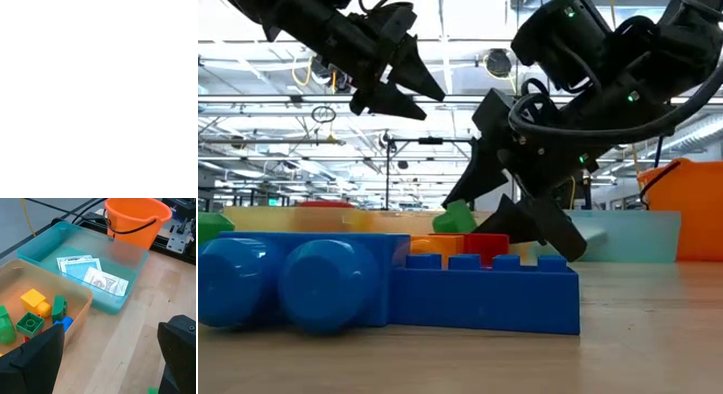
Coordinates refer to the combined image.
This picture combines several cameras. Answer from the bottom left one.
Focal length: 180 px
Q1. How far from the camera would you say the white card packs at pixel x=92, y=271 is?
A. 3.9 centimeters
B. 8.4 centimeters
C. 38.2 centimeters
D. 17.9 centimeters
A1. C

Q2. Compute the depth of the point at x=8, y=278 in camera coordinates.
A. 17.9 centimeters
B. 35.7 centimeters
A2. B

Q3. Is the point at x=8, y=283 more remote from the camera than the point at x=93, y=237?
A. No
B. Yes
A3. A

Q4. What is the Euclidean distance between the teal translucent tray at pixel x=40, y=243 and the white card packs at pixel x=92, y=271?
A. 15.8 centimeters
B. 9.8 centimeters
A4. A

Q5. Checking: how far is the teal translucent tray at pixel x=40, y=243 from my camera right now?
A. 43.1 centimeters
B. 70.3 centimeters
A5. A

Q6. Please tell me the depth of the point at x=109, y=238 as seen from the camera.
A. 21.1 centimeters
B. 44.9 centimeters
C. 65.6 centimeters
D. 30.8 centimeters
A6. B

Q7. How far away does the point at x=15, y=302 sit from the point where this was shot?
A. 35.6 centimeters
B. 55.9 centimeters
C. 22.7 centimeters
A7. A

